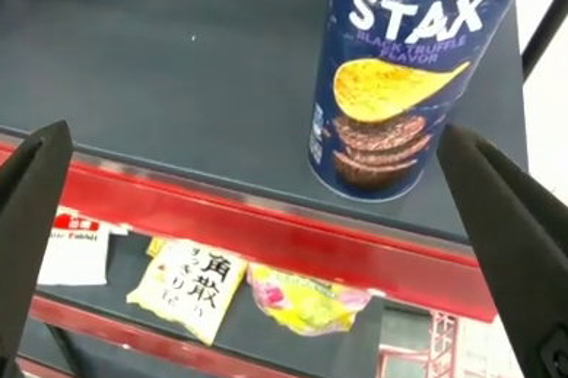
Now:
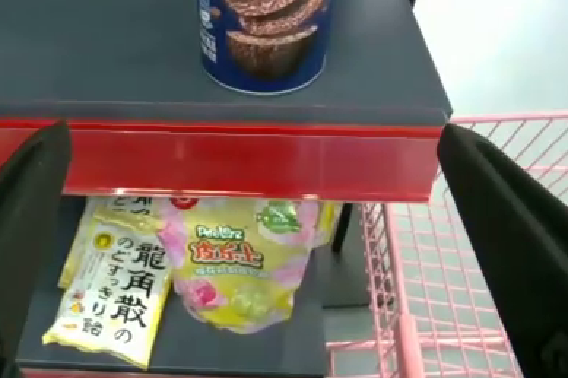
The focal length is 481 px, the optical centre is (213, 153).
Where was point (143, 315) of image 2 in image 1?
[215, 298]
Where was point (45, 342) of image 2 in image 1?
[129, 301]
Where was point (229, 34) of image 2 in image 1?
[336, 153]
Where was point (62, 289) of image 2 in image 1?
[149, 257]
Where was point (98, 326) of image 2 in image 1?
[175, 298]
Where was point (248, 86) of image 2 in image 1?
[342, 190]
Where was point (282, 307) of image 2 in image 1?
[342, 321]
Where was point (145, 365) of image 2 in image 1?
[210, 340]
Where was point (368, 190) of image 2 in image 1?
[435, 300]
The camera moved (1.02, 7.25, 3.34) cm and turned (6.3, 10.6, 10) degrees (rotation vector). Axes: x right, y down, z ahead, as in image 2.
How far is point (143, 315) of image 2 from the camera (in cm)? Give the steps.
Same point in image 1: (215, 298)
Lens distortion: small
Corrected for the turn = (215, 298) rotated by (-6.3, -10.6, -10) degrees = (155, 365)
Disparity in y = 365 - 315 = 50 px
Pixels from centre = 365 - 153 = 212 px
Depth = (focal length * move down - pixels from centre * move ahead) / disparity = (481 * 7.25 - 212 * 3.34) / 50 = (3487.25 - 708.08) / 50 = 2779.17 / 50 = 55.6 cm
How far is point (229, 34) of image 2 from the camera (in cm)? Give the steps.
Same point in image 1: (336, 153)
Lens distortion: small
Corrected for the turn = (336, 153) rotated by (-6.3, -10.6, -10) degrees = (248, 192)
Disparity in y = 192 - 34 = 158 px
Pixels from centre = 192 - 153 = 39 px
Depth = (focal length * move down - pixels from centre * move ahead) / disparity = (481 * 7.25 - 39 * 3.34) / 158 = (3487.25 - 130.26) / 158 = 3356.99 / 158 = 21.2 cm
